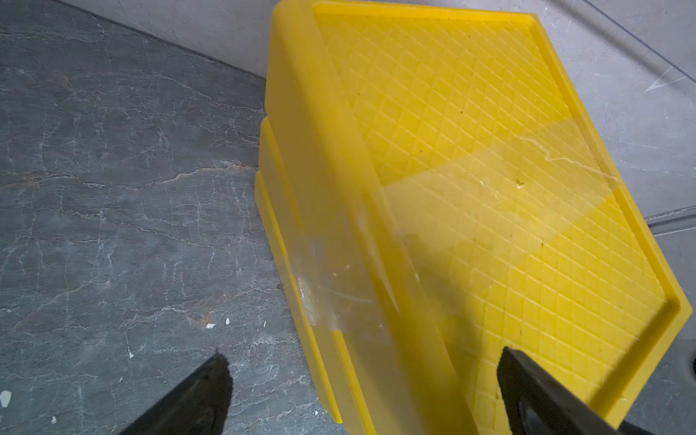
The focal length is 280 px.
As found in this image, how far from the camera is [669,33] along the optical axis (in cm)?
25.4

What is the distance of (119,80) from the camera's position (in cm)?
30.1

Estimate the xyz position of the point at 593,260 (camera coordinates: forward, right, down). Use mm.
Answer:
(136, 127, 21)

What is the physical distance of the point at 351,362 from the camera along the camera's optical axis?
0.147 metres

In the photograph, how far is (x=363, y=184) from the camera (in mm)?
101

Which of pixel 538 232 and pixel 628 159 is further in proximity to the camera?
pixel 628 159

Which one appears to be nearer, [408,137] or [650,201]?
[408,137]

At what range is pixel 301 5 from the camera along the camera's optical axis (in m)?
0.113

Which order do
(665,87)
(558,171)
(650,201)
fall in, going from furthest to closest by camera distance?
(650,201) → (665,87) → (558,171)

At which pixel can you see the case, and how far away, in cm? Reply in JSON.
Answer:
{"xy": [465, 147], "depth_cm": 12.6}

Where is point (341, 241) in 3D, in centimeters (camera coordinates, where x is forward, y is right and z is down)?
(11.3, -0.2, 0.9)

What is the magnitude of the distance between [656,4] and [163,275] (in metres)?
0.509

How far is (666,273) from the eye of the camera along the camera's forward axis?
0.490ft

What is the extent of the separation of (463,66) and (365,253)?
11.1 cm

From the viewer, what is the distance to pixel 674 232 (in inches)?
22.12

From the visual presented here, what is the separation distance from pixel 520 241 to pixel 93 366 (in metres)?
0.315

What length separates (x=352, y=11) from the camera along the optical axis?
12.5 centimetres

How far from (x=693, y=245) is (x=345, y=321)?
82.6cm
